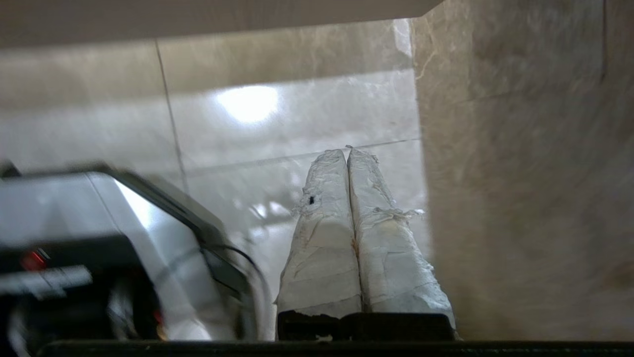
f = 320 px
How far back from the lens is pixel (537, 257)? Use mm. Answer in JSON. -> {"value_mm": 496}
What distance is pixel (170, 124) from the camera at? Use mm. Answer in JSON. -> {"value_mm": 682}
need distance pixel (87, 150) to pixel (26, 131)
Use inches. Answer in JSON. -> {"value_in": 4.4}
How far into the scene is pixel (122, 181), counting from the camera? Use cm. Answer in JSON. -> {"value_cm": 46.3}
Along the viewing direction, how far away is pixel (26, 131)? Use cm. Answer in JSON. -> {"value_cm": 63.1}
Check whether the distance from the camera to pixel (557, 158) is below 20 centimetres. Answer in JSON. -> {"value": false}
